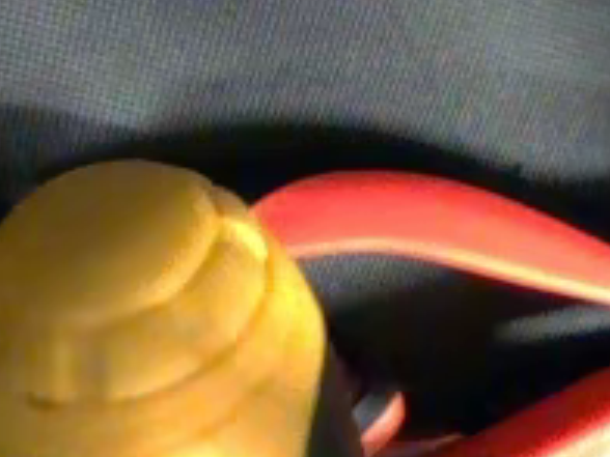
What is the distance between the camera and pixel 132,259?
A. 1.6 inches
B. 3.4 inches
B.
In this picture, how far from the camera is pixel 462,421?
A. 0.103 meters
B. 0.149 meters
B.
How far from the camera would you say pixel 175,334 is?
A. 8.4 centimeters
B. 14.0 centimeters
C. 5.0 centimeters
A.
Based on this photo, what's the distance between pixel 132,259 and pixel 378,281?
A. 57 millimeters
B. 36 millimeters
A.
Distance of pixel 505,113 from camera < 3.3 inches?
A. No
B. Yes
A.
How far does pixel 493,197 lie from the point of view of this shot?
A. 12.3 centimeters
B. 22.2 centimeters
A.
